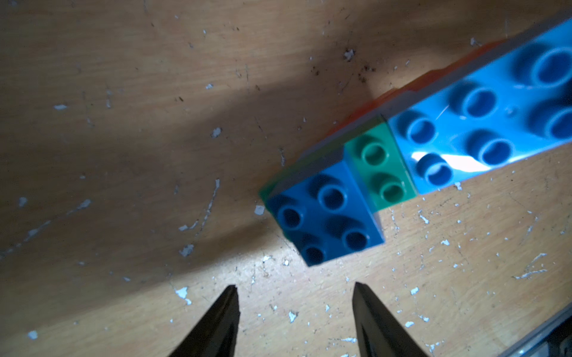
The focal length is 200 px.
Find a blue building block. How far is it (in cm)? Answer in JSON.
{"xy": [499, 117], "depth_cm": 7.2}
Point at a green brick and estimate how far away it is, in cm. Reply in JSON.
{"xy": [372, 150], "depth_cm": 8.4}
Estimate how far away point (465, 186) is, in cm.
18.1
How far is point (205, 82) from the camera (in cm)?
11.4
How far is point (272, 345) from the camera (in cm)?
14.5
